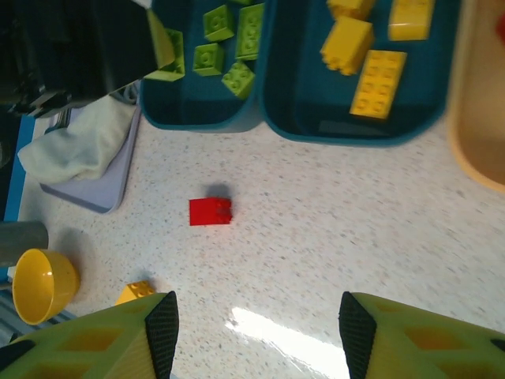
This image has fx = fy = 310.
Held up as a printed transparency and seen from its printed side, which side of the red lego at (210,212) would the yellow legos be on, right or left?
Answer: Right.
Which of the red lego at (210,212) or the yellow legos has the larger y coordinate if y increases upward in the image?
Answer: The yellow legos.
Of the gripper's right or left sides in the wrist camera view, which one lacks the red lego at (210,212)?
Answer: Right.
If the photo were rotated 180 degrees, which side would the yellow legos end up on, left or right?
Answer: Left.
